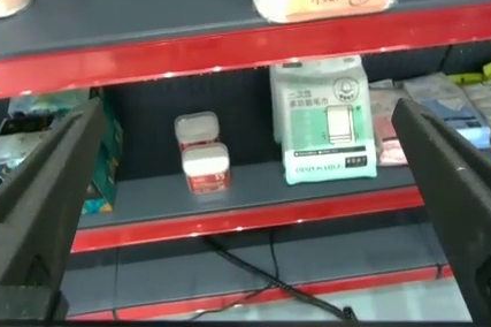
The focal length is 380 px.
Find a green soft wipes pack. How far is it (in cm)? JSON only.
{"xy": [319, 86], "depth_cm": 70.2}
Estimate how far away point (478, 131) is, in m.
0.733
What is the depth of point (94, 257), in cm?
96.5
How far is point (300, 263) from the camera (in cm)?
97.0
